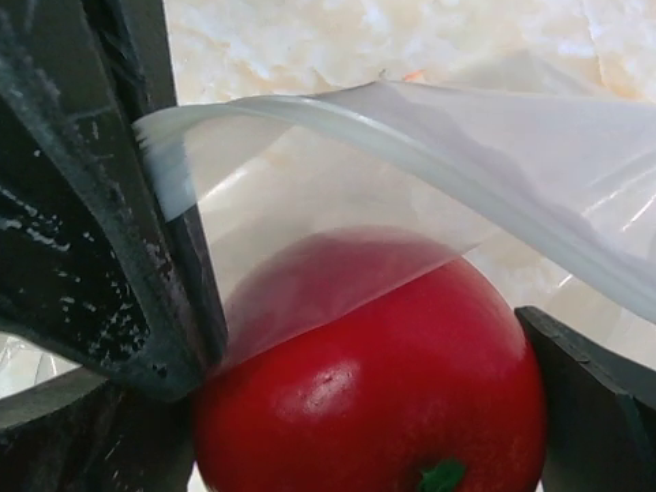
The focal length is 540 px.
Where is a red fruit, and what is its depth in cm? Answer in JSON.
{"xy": [378, 436], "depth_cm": 9.1}
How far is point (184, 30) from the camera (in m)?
0.337
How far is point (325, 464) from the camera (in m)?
0.090
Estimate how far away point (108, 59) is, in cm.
6.3
